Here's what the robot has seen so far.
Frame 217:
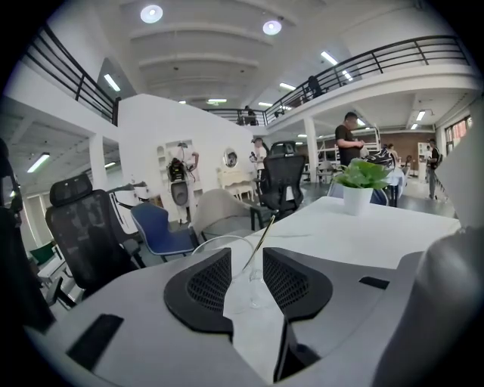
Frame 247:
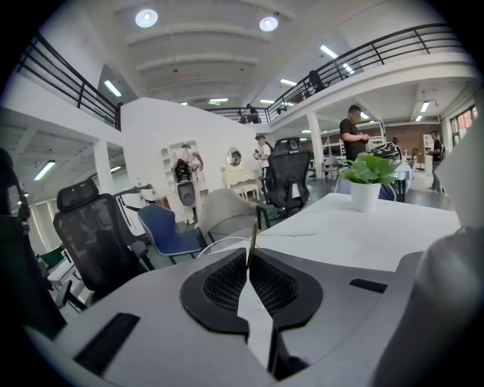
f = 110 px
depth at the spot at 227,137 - 307 cm
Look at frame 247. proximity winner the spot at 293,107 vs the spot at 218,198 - the spot at 218,198
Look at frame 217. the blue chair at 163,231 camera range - 92 cm
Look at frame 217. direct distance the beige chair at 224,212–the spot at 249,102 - 718 cm
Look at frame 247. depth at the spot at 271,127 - 489 cm
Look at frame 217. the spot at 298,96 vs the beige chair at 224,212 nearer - the beige chair at 224,212
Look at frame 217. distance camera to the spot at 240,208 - 93 cm
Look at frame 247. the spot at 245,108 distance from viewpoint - 449 cm
